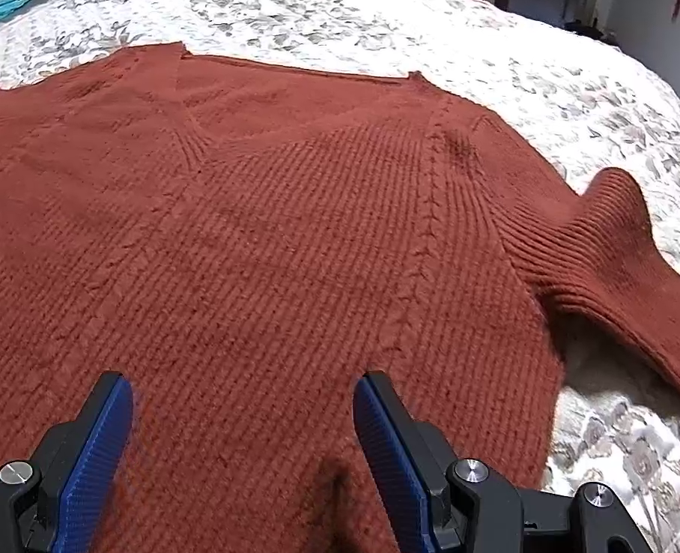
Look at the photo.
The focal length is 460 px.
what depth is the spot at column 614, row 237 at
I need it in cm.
18.5
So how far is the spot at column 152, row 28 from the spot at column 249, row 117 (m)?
0.231
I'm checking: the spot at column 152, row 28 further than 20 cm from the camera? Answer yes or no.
Yes
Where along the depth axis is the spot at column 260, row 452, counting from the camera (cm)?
13.1
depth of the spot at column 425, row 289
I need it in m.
0.181
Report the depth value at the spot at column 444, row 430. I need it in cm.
14.3
